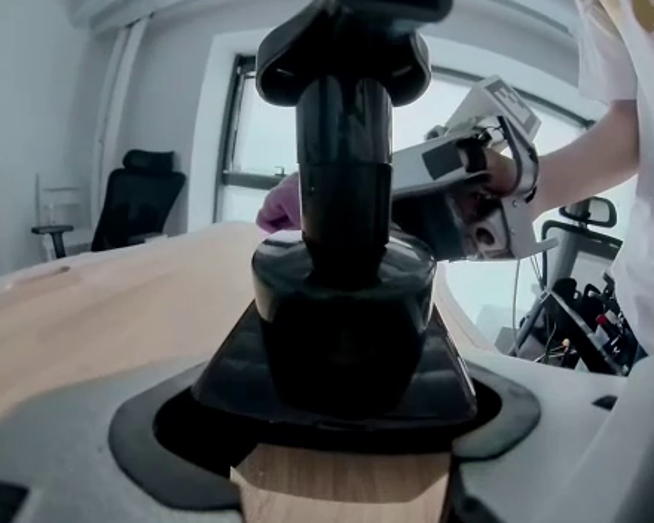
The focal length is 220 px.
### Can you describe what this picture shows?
A close-up view over a wooden table shows a glossy black object at the gripper, with a person's arm and a handheld device behind it, plus an office chair and bright windows in the background.

### How far is the black soap dispenser near (347, 153) from me, looking through this camera? Round it.
Close to 7 centimetres.

### How far is it from the black soap dispenser near (347, 153) over to the spot at pixel (480, 281)? Round it.
About 163 centimetres.

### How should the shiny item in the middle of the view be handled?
Grip its wide lower body firmly but gently and keep it upright, since the smooth surface could slip.

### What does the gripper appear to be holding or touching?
It appears to be holding a glossy black object with a narrow neck and a wider top.

